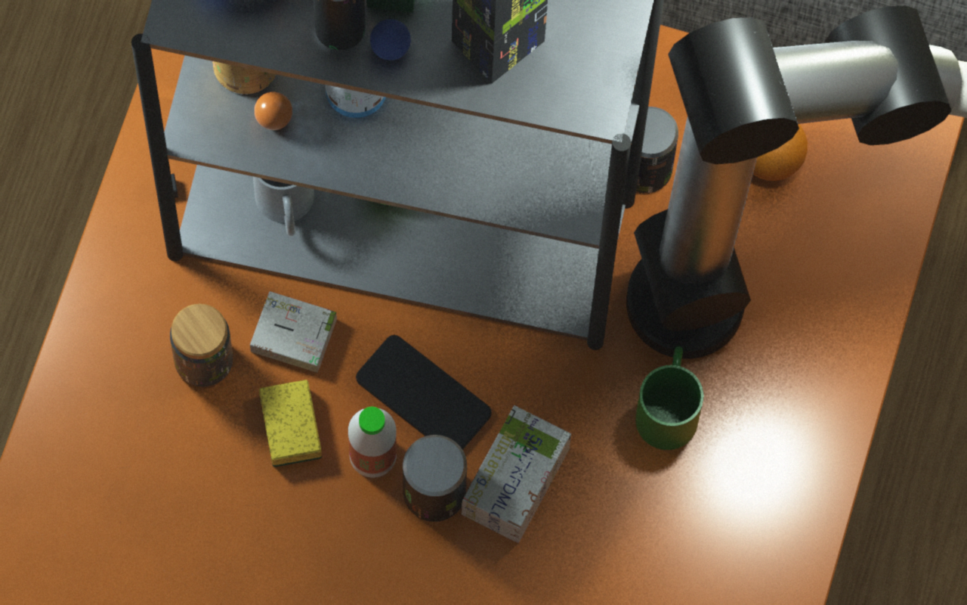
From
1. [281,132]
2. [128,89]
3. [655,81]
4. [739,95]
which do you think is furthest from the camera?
[128,89]

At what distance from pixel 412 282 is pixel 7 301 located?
1.15m

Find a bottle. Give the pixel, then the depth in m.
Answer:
(372, 442), 4.503 m

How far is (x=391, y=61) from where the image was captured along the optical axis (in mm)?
4099

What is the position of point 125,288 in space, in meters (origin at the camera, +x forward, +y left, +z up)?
(4.679, 0.429, 0.017)

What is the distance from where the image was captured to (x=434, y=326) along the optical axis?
4.67 metres

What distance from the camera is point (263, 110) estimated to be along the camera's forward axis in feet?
14.34

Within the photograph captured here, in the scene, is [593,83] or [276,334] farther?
[276,334]

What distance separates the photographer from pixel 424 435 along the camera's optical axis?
4.62 metres

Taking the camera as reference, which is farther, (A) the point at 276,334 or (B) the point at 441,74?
(A) the point at 276,334

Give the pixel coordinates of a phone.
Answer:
(422, 392)

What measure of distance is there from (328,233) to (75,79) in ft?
3.86

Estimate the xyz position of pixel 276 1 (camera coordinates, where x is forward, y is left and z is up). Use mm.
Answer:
(4121, 219, 317)

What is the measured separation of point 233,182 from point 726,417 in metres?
0.66

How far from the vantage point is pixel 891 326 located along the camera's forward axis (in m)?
4.68

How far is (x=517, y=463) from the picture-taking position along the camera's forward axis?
454.9 cm

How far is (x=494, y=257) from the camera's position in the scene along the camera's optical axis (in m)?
4.69

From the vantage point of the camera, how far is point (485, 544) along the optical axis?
457.8 cm

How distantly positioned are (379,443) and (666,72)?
24.71 inches
